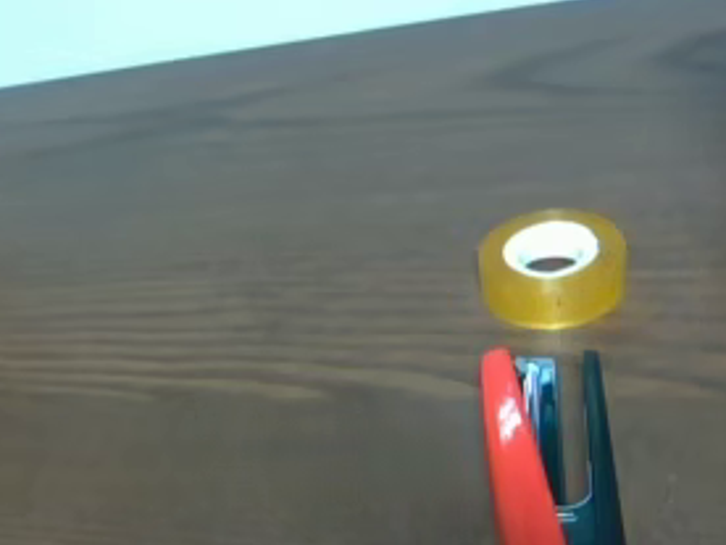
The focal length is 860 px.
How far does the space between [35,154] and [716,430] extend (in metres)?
0.445

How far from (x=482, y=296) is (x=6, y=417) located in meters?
0.211

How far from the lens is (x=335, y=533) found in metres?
0.285

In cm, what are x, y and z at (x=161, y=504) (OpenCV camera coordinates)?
(-7.4, 8.5, 30.4)

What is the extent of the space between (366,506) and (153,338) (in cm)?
14.0

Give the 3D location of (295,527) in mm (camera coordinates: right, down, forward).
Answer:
(-23, 87, 289)

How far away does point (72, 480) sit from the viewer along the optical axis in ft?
1.046

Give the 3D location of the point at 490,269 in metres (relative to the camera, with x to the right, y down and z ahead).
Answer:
(0.049, -0.001, 0.361)

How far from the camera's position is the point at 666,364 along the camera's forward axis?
1.074 ft

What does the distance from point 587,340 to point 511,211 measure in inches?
3.68

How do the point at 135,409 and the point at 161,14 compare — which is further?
the point at 161,14

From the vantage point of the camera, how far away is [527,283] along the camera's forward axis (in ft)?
1.138

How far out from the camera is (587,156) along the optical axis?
442 millimetres

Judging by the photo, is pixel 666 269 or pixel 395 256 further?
pixel 395 256

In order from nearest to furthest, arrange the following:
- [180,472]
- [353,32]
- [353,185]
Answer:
[180,472] < [353,185] < [353,32]

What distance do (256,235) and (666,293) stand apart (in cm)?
18.9

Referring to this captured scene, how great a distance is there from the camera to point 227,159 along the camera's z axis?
19.83 inches

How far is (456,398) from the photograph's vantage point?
32.6 centimetres

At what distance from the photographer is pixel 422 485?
29.7 cm

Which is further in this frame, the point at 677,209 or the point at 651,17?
the point at 651,17

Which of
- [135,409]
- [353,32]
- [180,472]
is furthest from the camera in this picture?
[353,32]

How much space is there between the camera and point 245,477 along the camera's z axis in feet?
1.015

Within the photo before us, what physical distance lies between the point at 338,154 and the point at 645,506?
0.268m
